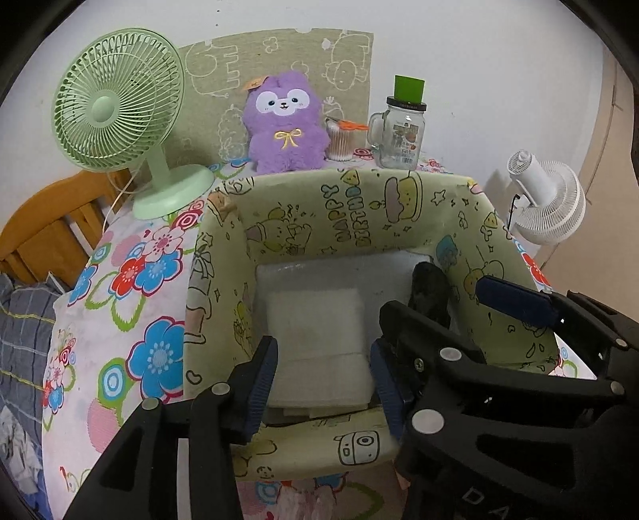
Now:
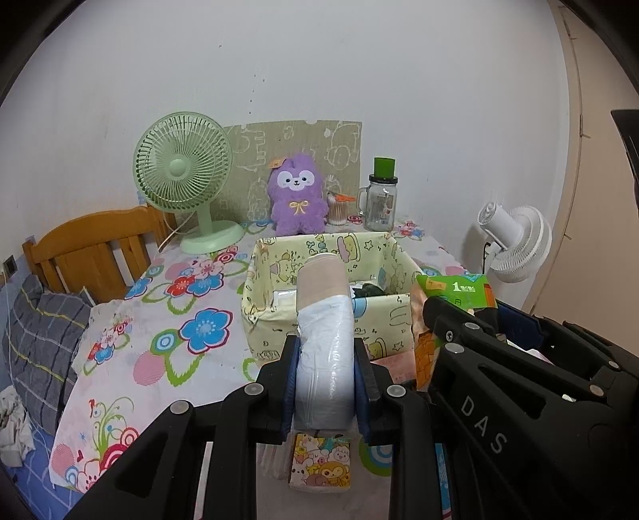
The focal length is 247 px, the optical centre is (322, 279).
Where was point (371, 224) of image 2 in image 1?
[387, 161]
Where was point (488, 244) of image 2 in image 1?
[517, 197]
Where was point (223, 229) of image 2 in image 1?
[186, 177]
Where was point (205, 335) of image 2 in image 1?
[161, 372]
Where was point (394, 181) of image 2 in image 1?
[422, 107]
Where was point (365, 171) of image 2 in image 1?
[378, 94]
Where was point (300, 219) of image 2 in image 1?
[291, 155]
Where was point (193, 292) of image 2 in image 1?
[142, 286]
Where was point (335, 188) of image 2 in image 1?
[336, 113]
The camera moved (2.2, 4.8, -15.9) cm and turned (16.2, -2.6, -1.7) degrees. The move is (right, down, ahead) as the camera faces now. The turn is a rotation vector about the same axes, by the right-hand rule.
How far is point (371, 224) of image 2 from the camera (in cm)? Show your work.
In image 1: (387, 161)
Lens distortion: too large to triangulate
Depth by eye ≈ 59.8 cm
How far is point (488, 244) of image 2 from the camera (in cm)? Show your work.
In image 1: (517, 197)
Lens distortion: too large to triangulate
Depth by eye ≈ 67.4 cm
